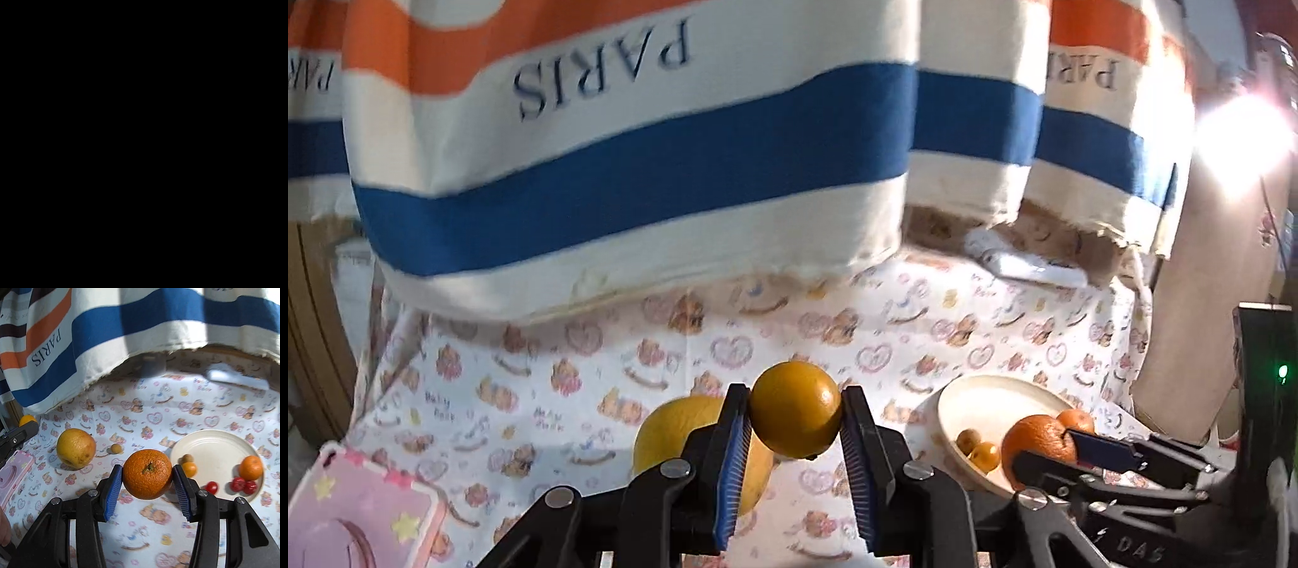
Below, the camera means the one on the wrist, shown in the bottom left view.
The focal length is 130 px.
direct distance the kumquat at 189,469–the brownish small fruit at 186,458: 2.8 centimetres
camera-to-cream plate at 216,447 distance: 25.3 centimetres
the point at 182,487 distance from viewpoint: 8.3 centimetres
the patterned cloth at 147,417 depth value: 30.6 centimetres
viewer distance to the big yellow grapefruit at 76,447: 23.0 centimetres
larger camera distance the small tan fruit at 116,449 or the brownish small fruit at 186,458: The small tan fruit
